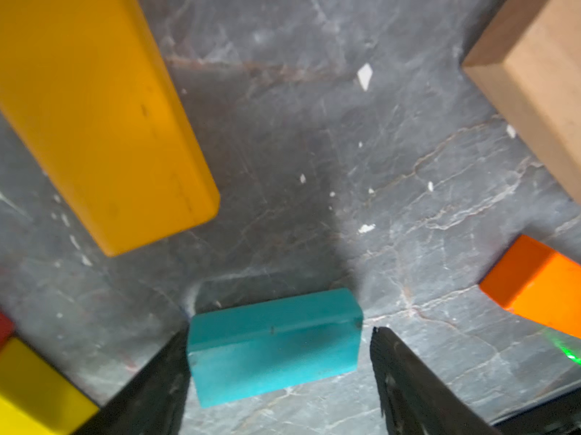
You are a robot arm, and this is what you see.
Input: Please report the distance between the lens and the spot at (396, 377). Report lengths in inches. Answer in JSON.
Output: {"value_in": 3.1}
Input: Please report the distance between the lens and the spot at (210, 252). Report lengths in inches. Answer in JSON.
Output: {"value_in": 3.2}
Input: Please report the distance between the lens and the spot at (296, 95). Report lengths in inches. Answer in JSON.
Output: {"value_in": 2.6}
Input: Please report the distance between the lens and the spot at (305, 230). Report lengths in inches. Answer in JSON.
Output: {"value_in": 3.3}
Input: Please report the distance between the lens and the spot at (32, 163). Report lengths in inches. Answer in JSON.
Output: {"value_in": 2.3}
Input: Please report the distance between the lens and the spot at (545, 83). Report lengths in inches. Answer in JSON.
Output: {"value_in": 2.6}
